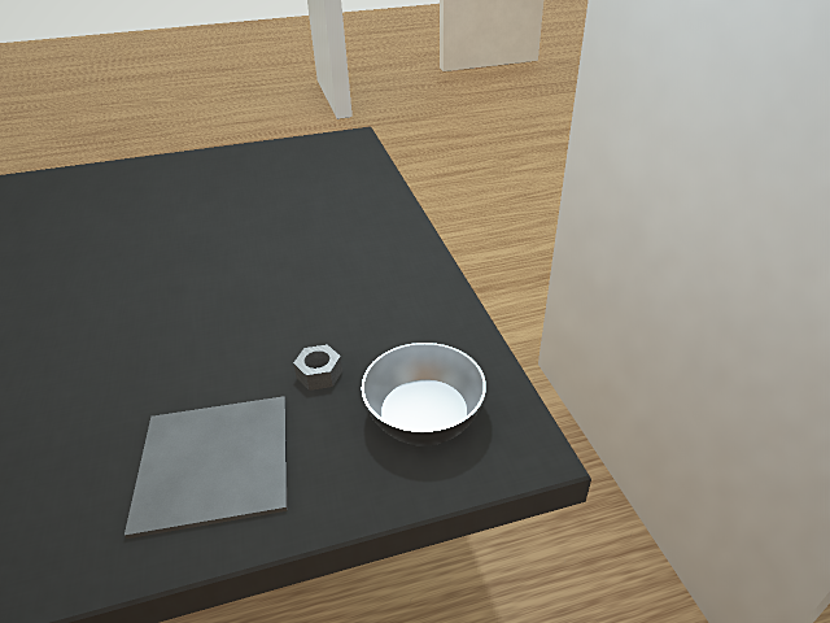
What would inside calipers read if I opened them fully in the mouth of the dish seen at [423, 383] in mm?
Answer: 85
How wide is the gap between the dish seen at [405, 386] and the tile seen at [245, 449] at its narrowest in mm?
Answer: 61
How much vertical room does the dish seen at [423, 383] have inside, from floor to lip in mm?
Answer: 28
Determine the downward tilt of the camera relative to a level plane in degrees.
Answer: 38
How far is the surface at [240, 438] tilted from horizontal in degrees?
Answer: 0
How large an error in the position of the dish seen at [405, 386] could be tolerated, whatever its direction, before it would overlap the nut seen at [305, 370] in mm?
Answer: 34
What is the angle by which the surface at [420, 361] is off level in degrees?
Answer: 67
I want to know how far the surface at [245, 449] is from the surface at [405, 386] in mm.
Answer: 127
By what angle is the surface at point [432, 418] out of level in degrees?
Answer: 0
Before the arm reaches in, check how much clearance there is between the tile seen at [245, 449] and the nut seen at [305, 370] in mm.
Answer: 19
